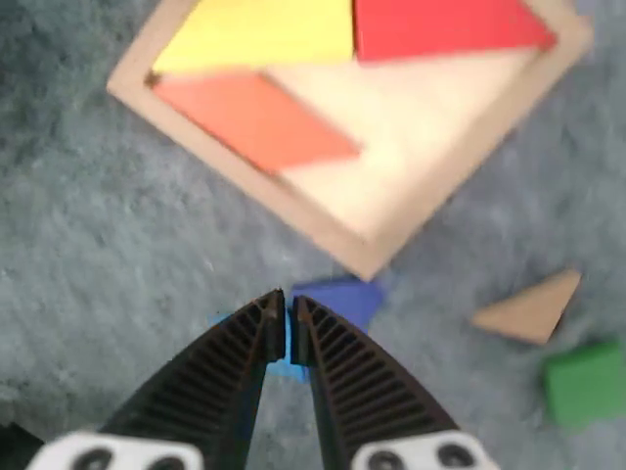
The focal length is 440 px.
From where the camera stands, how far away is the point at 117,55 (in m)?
0.159

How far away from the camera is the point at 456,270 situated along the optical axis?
19.0 cm

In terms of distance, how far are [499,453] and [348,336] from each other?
0.166 m

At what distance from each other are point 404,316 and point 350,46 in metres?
0.113

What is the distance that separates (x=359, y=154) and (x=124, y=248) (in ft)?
0.330

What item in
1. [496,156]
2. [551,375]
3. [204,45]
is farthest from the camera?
[551,375]

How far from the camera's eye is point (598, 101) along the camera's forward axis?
169 millimetres

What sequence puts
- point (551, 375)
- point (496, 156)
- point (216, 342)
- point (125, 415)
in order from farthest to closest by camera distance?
point (551, 375) > point (496, 156) > point (216, 342) > point (125, 415)

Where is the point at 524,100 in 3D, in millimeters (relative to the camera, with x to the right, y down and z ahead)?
(78, -46, 160)

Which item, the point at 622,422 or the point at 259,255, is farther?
the point at 622,422

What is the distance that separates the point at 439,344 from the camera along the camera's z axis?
0.200 meters

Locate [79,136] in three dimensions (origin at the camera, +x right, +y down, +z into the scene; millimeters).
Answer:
(-85, -35, 166)

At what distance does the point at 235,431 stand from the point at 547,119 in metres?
0.157

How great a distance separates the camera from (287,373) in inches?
7.81

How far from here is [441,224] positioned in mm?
183

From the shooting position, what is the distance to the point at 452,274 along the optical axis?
0.624ft

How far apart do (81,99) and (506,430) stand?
23.6cm

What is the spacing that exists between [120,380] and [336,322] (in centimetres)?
13.2

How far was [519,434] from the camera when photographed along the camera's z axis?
0.219 m

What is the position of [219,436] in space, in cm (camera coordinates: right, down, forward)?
(-1.6, 3.6, 7.9)

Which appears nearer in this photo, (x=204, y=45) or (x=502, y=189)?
(x=204, y=45)

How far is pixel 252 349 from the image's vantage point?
0.103 m
